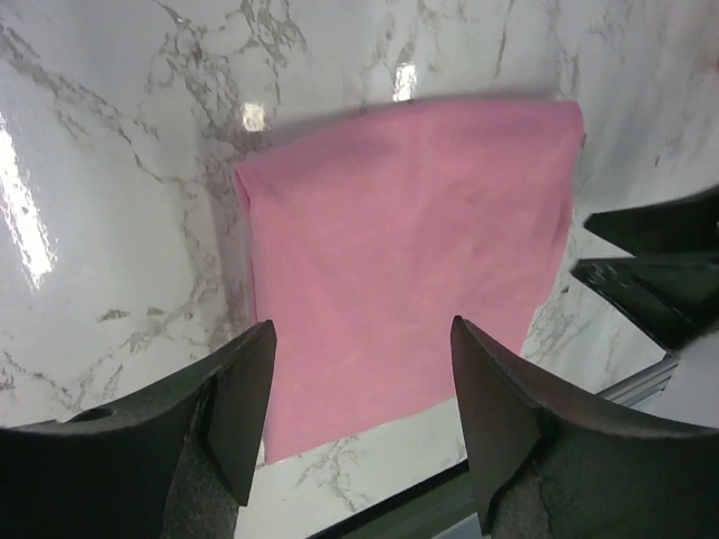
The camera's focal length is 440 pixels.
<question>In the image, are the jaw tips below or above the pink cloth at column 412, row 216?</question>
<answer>below</answer>
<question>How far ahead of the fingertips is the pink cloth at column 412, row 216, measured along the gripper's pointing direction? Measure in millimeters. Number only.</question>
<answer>118</answer>
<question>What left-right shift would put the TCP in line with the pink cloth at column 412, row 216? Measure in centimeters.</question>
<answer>3.1 to the right</answer>
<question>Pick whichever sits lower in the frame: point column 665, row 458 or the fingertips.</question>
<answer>point column 665, row 458</answer>
